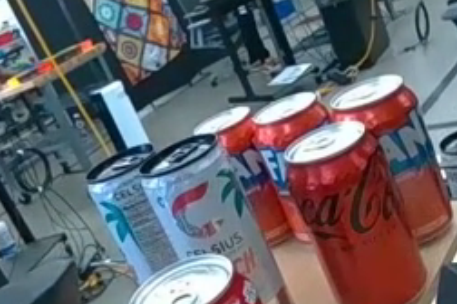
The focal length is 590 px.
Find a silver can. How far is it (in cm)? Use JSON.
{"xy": [191, 181], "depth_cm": 34.4}
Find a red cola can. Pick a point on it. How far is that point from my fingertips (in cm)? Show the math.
Where the fingertips would meet: at (261, 287), depth: about 11.0 cm
Red cola can: at (376, 104), depth: about 41.5 cm
Ahead = object depth - fingertip depth = 41.5 - 11.0 = 30.5 cm
Right of the fingertips: about 11.0 cm
Down from the fingertips: about -7.6 cm
Distance = sqrt(ahead^2 + right^2 + down^2) = sqrt(30.5^2 + 11.0^2 + (-7.6)^2) = 33.3 cm
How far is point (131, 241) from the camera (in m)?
0.400
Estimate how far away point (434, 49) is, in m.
4.101
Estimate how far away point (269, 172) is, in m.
0.508
